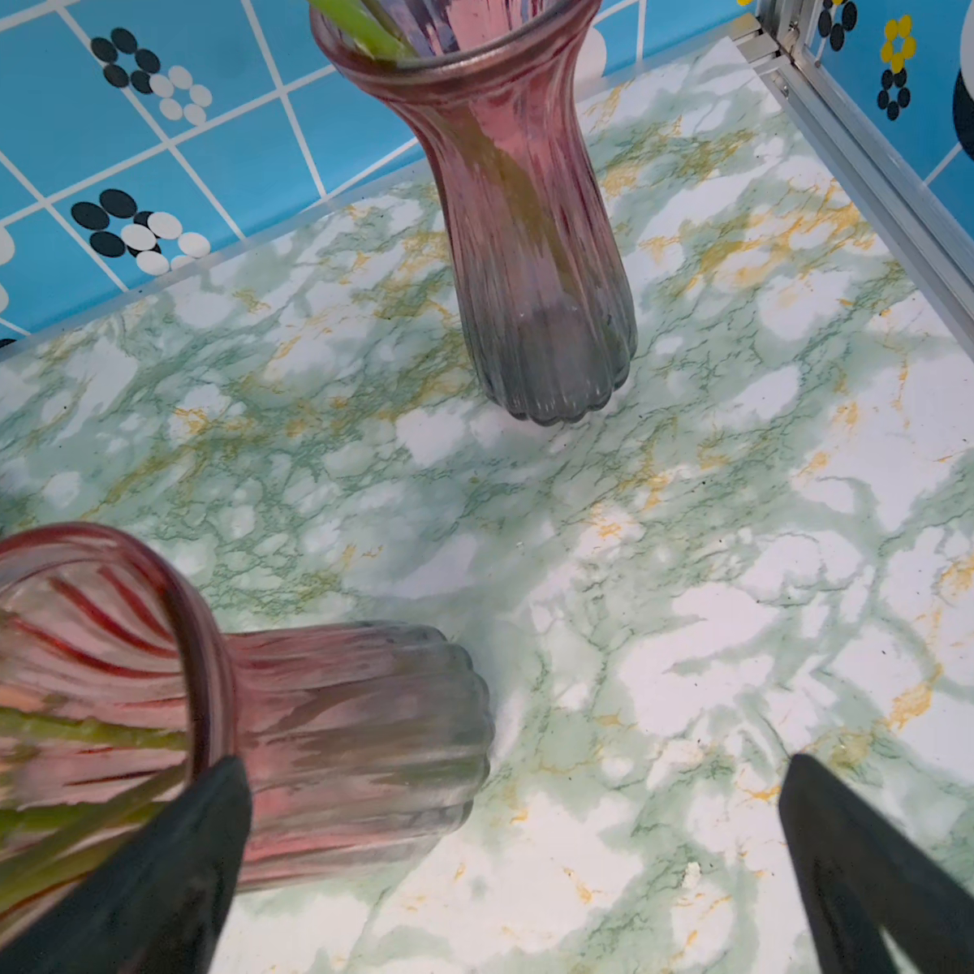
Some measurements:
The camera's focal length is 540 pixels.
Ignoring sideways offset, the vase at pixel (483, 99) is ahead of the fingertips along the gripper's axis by 14.0 cm.
